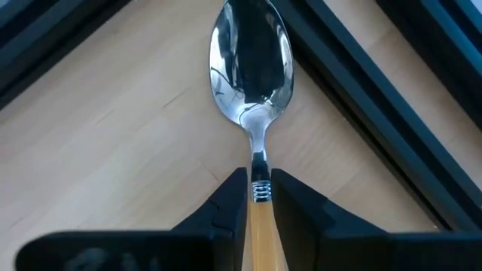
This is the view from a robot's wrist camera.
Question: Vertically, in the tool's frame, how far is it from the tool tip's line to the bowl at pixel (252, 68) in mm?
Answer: up by 44 millimetres

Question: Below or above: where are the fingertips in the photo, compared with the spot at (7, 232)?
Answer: above

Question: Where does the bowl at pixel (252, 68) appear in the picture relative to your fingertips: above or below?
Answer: above

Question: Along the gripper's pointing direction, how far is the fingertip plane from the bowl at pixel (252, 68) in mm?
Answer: 29 millimetres

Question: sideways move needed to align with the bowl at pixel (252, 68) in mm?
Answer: left by 5 millimetres

